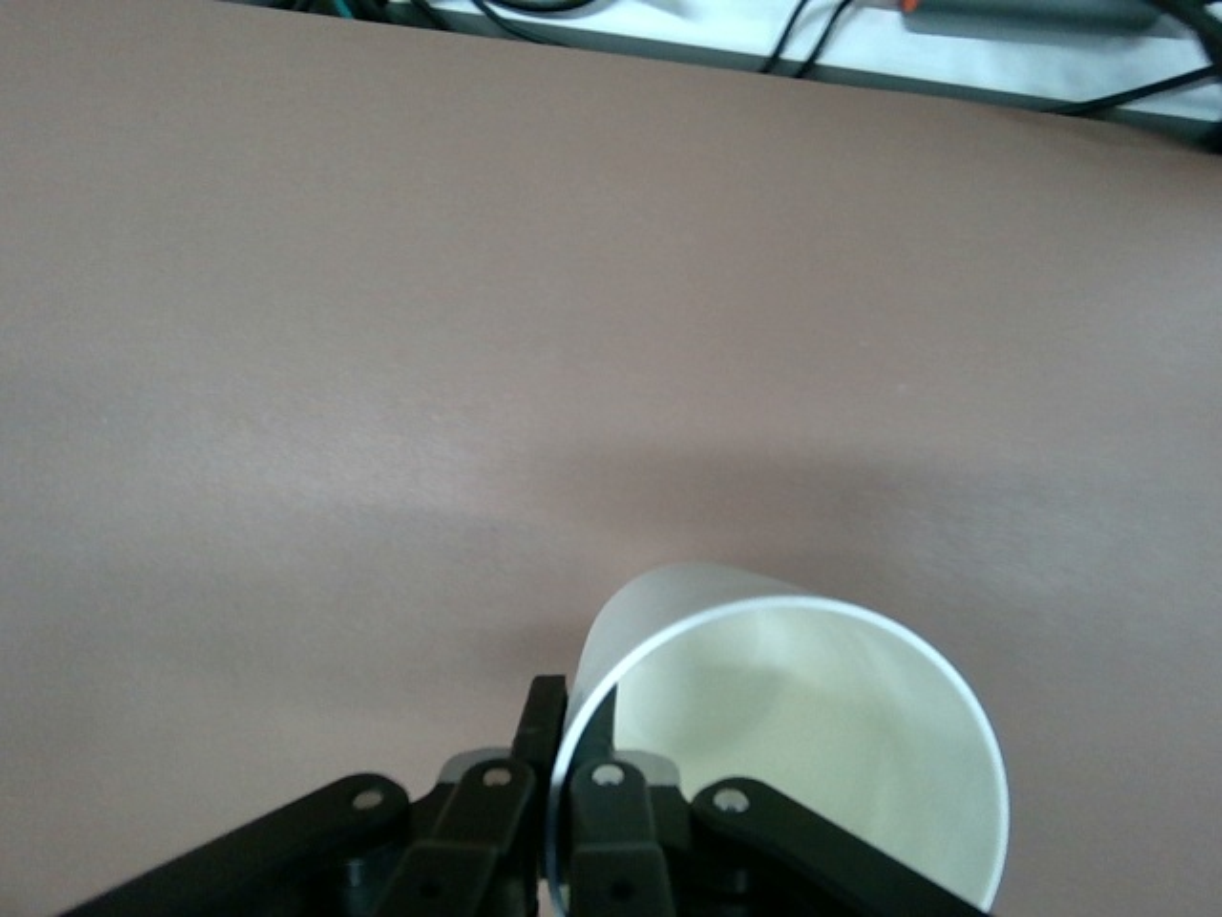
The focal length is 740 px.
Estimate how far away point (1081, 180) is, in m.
0.288
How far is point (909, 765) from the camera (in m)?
0.154
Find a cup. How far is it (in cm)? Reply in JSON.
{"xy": [739, 673], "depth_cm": 20.3}
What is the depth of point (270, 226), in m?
0.279
